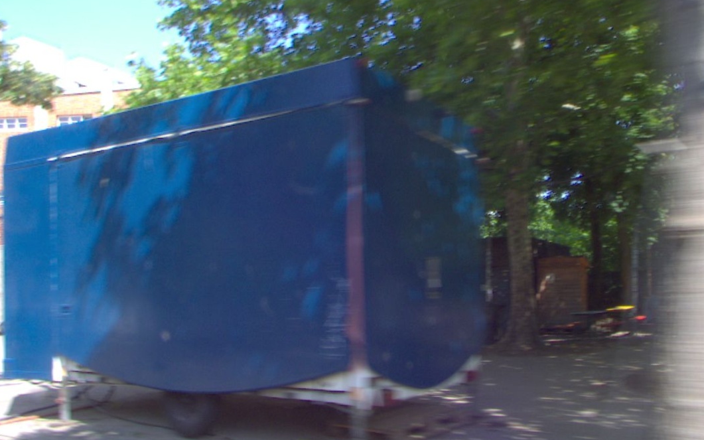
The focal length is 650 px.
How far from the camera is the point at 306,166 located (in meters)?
5.16

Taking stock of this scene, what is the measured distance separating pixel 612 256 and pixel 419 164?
2013cm

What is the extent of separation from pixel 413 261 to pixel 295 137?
139cm

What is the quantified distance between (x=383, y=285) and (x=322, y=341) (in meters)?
0.63

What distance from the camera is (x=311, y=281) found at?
5039mm

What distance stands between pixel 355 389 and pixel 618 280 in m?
20.7

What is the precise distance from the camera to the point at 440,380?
5.72 m

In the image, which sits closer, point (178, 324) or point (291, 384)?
point (291, 384)

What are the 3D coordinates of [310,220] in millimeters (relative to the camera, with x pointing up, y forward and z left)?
(-6, 5080, 316)

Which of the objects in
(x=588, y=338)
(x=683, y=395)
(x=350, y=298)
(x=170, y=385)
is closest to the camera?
(x=350, y=298)

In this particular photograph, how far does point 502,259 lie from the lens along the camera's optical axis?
21066mm

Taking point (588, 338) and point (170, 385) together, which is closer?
point (170, 385)

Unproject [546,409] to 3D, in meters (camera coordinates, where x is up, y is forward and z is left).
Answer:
(-2.03, 7.08, -2.17)

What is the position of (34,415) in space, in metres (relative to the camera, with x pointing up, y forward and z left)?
(-2.11, 7.20, 3.57)

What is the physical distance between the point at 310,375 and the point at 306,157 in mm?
1622

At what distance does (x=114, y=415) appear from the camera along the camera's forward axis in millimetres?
7024

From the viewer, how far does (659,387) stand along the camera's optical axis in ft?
26.9

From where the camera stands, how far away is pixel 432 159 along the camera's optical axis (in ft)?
19.5

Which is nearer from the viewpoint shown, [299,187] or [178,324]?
[299,187]

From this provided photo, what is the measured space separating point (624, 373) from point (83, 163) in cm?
828

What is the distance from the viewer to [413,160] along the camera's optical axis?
5.67 meters

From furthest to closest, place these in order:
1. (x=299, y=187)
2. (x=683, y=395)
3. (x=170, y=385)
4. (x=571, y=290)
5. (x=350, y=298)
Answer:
(x=571, y=290) > (x=683, y=395) > (x=170, y=385) > (x=299, y=187) > (x=350, y=298)

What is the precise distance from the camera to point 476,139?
23.0 feet
